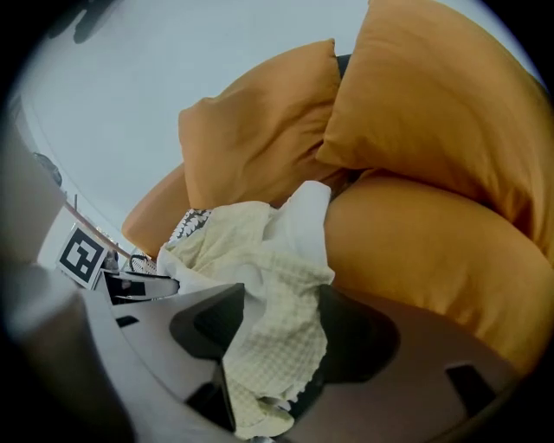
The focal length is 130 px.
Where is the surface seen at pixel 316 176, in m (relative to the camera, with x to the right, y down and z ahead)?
(0.065, -0.080, 0.219)

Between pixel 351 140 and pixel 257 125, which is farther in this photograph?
pixel 257 125

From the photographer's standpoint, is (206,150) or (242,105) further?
(206,150)

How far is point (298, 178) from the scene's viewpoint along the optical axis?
0.738 feet

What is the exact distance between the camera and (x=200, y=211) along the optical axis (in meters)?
0.398

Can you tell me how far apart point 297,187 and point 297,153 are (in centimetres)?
6.0

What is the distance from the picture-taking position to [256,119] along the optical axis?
207 millimetres

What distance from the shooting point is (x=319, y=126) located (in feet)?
0.643

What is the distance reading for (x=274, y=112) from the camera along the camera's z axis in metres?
0.191

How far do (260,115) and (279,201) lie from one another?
0.551 ft

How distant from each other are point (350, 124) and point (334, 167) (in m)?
0.125

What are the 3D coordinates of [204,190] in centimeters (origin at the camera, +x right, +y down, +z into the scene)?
(-20.3, -8.4, 32.0)

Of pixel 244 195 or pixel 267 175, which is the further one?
pixel 244 195

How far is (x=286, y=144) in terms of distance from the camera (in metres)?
0.214

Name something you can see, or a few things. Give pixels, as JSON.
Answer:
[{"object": "yellow waffle-weave garment", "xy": [277, 338]}]

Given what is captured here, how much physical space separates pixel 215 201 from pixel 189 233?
0.407 feet

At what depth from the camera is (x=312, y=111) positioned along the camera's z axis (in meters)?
0.185

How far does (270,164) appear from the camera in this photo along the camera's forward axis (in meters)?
0.231
